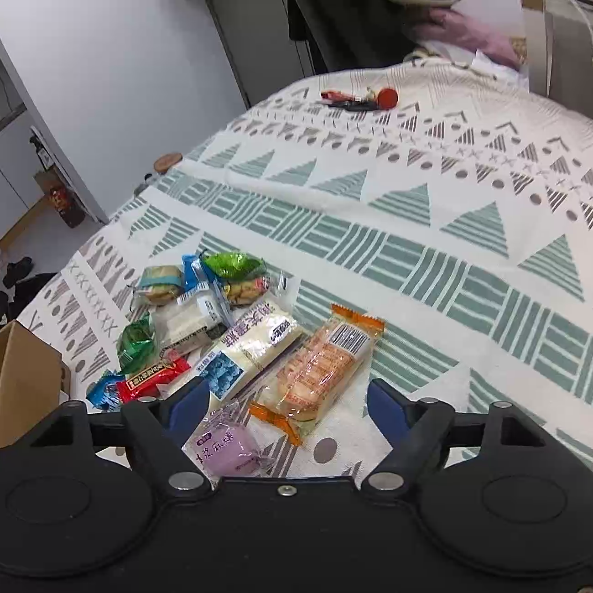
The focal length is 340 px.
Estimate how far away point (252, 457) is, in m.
0.202
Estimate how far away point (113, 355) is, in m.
0.333
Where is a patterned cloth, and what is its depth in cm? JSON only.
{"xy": [473, 215], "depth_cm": 29.2}
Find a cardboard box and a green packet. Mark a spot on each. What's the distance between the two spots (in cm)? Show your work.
Cardboard box: pixel (7, 383), depth ≈ 22.6 cm
Green packet: pixel (230, 264), depth ≈ 31.8 cm
Gap in the image plane ≈ 23.1 cm
Depth gap = 31.8 − 22.6 = 9.2 cm
Distance = √(gap in the image plane² + depth gap²) = √(23.1² + 9.2²) = 24.9 cm
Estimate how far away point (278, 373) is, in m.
0.229
